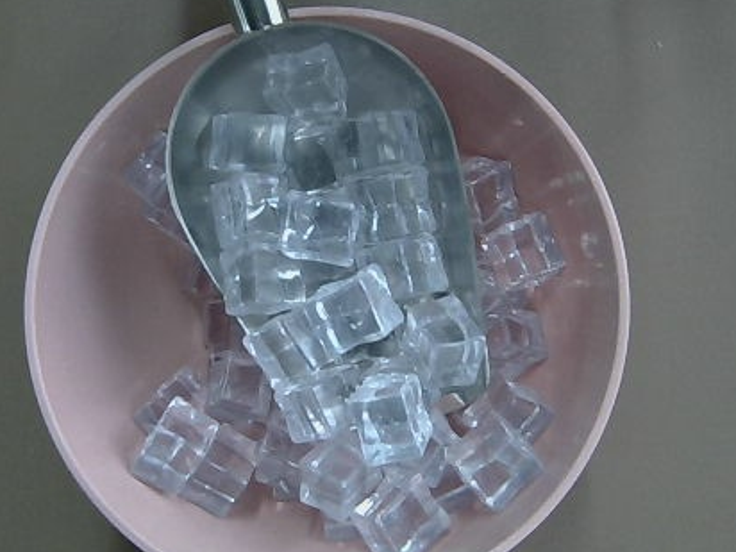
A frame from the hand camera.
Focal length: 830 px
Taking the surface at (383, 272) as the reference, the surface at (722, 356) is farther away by 82 millimeters.
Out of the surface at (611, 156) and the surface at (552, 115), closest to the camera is the surface at (552, 115).
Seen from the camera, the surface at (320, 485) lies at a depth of 289 millimeters.
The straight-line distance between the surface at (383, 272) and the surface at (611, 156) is 149 millimeters.
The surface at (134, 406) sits 316 millimeters from the camera.
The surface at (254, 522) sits 310 millimeters from the camera.
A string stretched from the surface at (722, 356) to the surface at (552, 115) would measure 152 millimeters.
